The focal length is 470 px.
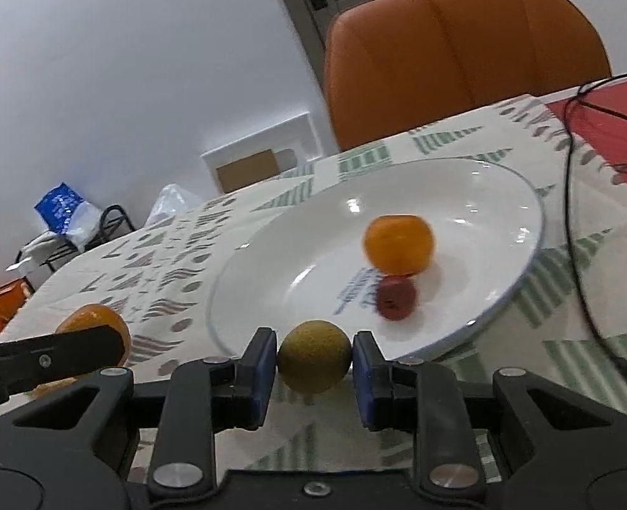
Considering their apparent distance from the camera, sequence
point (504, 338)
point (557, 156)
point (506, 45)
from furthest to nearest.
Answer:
point (506, 45) → point (557, 156) → point (504, 338)

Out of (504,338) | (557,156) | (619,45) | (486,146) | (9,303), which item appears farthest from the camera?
(9,303)

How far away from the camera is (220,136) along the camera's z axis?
1.796m

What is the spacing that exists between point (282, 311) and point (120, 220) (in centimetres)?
184.1

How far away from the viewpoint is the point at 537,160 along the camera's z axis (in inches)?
13.41

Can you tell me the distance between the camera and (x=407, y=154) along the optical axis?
0.468m

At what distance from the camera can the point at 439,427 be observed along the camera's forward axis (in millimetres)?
72

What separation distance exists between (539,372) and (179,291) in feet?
0.968

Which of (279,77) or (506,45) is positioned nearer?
(506,45)

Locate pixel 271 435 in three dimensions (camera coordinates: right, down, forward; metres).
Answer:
(-0.021, 0.092, 0.228)

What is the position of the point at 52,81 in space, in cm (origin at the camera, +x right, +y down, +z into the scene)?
(-113.6, -73.4, 170.9)

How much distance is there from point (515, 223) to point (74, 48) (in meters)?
1.957

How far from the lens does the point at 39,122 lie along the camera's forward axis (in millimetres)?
1810

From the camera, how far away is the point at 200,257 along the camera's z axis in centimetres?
43.4

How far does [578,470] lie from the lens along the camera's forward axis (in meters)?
0.053

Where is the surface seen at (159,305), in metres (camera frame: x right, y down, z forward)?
(-0.129, 0.044, 0.380)

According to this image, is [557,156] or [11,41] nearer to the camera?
[557,156]

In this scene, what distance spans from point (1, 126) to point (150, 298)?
2.058 metres

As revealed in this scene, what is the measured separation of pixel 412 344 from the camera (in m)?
0.239

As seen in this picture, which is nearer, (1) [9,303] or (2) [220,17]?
(2) [220,17]

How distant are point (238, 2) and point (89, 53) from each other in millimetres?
665

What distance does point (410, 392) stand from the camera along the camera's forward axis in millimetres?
96

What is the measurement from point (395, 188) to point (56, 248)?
6.634ft
